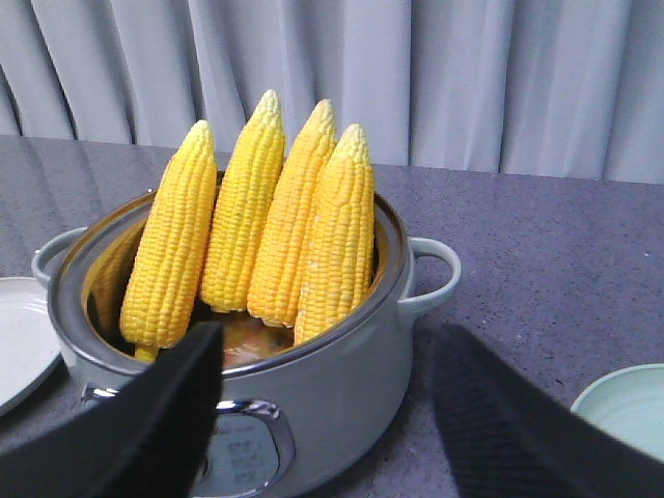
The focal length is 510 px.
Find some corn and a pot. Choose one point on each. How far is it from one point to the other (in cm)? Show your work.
Corn: at (158, 305), depth ≈ 37.3 cm
Pot: at (305, 409), depth ≈ 27.9 cm
Offset in the image plane ≈ 11.9 cm
Depth offset = 37.3 - 27.9 = 9.4 cm
Straight-line distance = √(offset in the image plane² + depth offset²) = √(11.9² + 9.4²) = 15.2 cm
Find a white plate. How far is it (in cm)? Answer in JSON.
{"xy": [28, 341], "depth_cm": 47.6}
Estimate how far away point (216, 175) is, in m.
0.416
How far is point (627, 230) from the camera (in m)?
0.571
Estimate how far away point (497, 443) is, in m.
0.080
